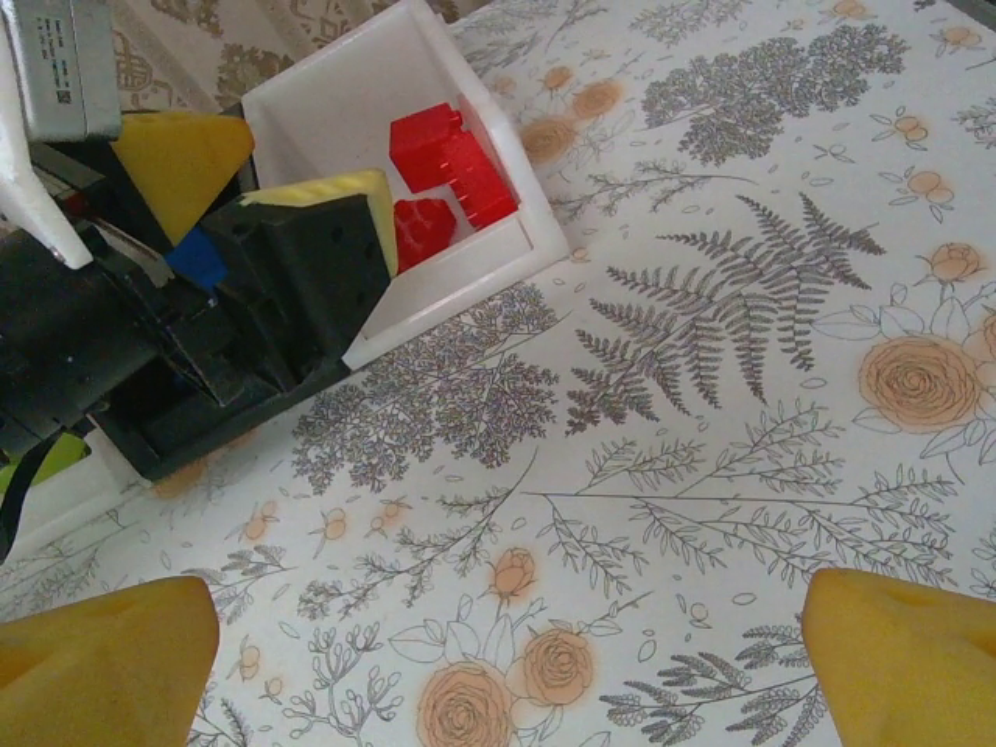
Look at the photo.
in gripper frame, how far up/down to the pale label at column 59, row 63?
Up by 7.9 cm
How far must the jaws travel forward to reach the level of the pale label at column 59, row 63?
11.2 cm
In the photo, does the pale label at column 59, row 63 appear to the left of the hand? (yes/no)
Yes
